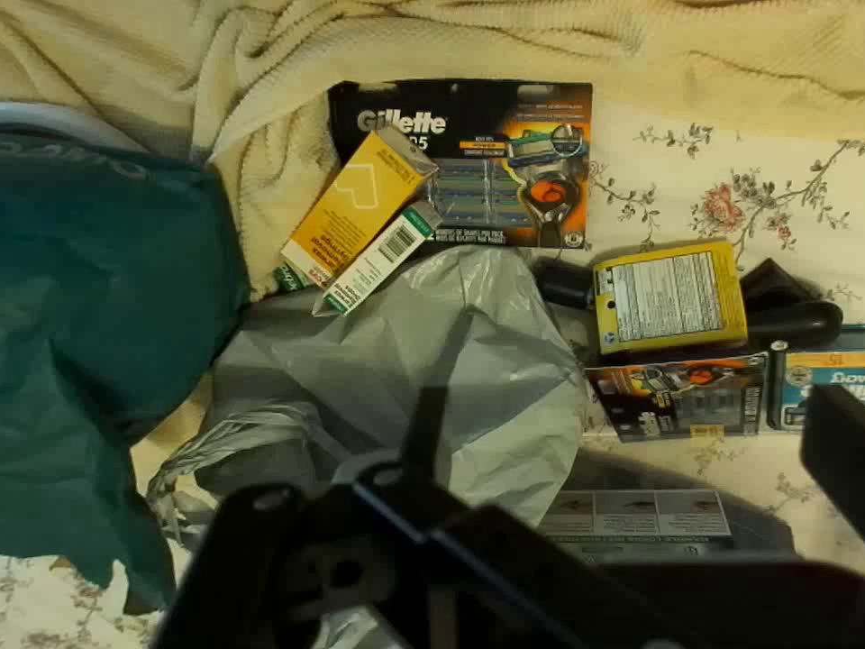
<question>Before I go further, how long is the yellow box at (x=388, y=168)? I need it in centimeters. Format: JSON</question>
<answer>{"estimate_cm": 13.4}</answer>
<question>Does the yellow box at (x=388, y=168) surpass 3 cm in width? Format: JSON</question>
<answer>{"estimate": true}</answer>
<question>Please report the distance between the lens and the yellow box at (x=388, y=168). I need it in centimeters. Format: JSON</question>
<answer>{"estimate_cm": 47.5}</answer>
